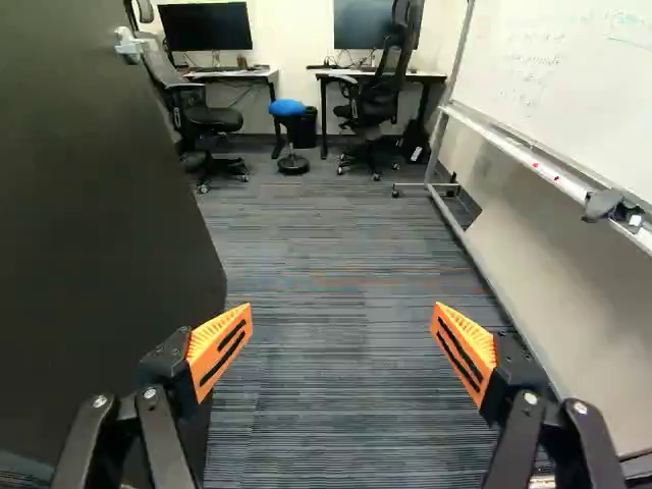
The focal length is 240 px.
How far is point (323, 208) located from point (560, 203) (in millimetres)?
1392

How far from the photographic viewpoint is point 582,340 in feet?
2.748

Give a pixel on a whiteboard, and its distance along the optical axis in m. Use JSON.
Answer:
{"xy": [571, 82], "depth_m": 0.756}

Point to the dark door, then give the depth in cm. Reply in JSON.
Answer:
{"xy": [91, 233], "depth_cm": 38.8}

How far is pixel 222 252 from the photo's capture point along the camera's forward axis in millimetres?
1501

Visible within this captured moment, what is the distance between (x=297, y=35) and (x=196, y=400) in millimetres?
3280

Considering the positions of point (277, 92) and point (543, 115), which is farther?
point (277, 92)

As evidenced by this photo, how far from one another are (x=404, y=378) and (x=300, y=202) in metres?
1.492

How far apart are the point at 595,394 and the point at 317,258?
50.54 inches

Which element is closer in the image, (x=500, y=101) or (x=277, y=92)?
(x=500, y=101)

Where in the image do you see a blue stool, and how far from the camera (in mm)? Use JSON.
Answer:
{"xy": [289, 109], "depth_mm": 1987}

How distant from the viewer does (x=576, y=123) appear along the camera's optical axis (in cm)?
74.8

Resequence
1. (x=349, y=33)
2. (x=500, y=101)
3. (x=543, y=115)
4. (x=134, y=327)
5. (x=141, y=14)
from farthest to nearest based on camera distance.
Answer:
(x=349, y=33) → (x=141, y=14) → (x=500, y=101) → (x=543, y=115) → (x=134, y=327)

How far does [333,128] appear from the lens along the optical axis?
9.971ft

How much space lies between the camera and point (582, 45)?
70.9 centimetres

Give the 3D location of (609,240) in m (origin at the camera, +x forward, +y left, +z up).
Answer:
(0.766, -0.895, 0.045)

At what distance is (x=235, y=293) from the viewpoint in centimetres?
126.2

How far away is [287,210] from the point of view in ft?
6.185

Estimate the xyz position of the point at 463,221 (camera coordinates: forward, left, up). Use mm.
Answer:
(1782, -941, 247)

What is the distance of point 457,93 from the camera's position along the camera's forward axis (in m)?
1.508
